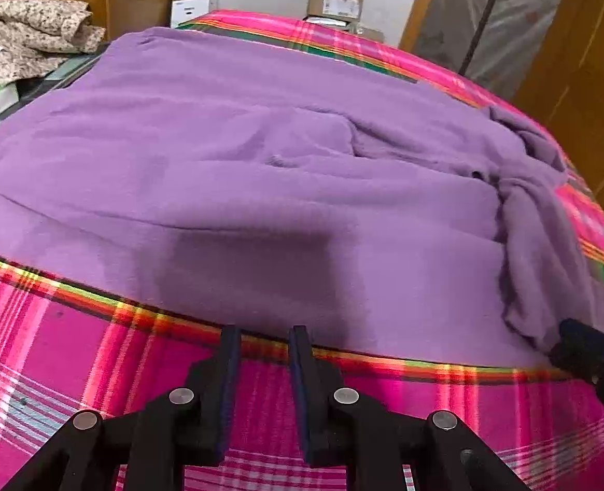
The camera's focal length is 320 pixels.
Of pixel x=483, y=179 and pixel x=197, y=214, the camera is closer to pixel x=197, y=214.
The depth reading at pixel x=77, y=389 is four inches.
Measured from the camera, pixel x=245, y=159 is six inches away.
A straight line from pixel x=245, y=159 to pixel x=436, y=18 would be sixty-five inches long.
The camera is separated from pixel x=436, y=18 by forty-seven inches.
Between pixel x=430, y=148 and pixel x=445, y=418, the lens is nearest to pixel x=445, y=418.
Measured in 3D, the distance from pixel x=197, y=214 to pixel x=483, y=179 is eight inches.
